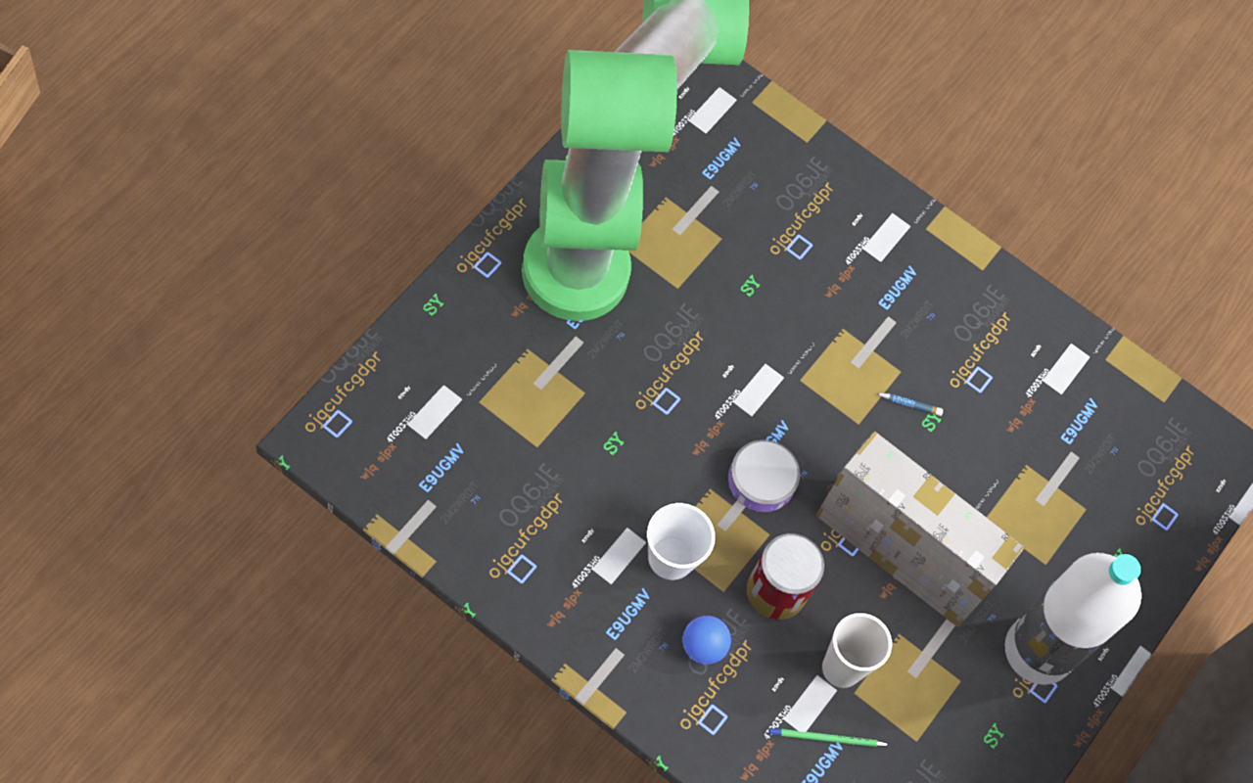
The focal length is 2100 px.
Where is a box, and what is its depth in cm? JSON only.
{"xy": [917, 529], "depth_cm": 244.1}
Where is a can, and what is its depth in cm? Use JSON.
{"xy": [785, 576], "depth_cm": 244.2}
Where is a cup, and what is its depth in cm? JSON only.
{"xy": [678, 540], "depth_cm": 255.7}
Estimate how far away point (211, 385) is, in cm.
321.9
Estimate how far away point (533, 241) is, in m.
2.662
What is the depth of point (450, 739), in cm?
304.5
